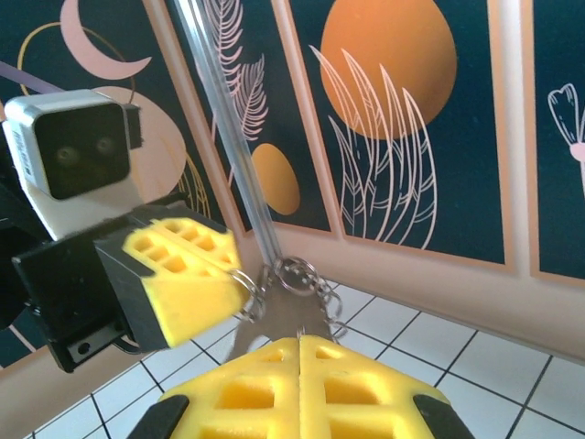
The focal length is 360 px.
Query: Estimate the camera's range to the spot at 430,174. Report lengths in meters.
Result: 0.544 m
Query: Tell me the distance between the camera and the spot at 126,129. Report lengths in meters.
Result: 0.181 m
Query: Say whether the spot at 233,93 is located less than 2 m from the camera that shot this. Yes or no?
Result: yes
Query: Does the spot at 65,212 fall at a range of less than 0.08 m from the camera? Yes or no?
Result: no
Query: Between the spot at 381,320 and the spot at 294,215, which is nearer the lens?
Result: the spot at 381,320
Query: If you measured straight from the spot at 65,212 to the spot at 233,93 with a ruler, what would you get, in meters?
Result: 0.704 m
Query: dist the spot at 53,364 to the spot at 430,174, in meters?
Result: 0.769 m
